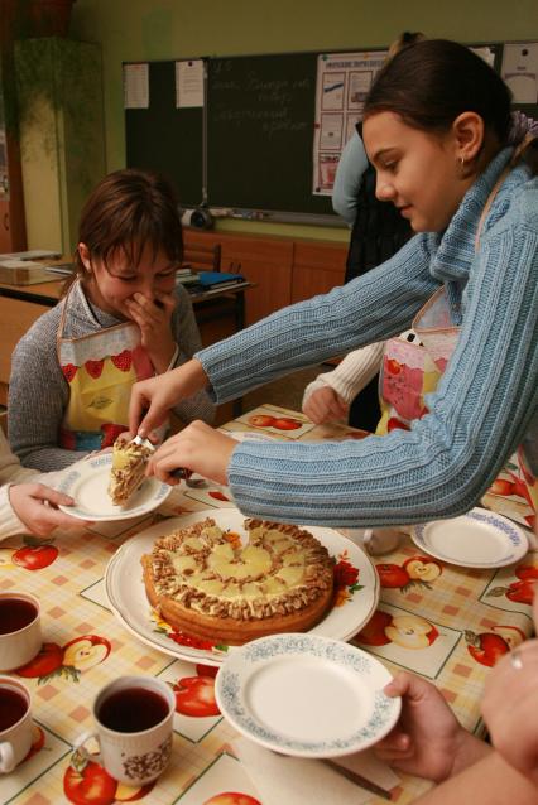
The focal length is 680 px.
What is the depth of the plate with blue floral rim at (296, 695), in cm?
88.1
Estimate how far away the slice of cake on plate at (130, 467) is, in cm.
134.6
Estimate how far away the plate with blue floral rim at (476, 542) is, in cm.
134.7
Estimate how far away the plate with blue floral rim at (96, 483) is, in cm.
138.6
